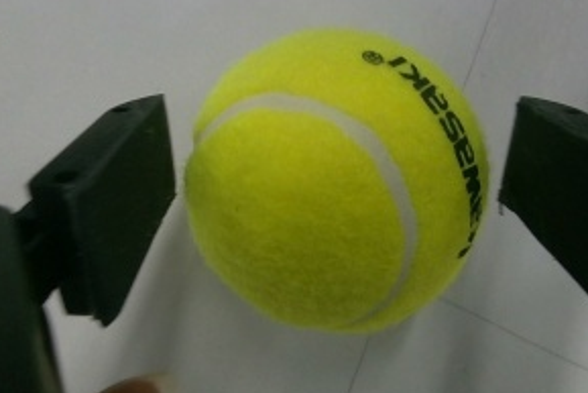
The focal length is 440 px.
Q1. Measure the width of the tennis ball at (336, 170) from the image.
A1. 5.6 cm.

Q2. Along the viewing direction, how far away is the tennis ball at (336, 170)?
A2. 7.2 cm.

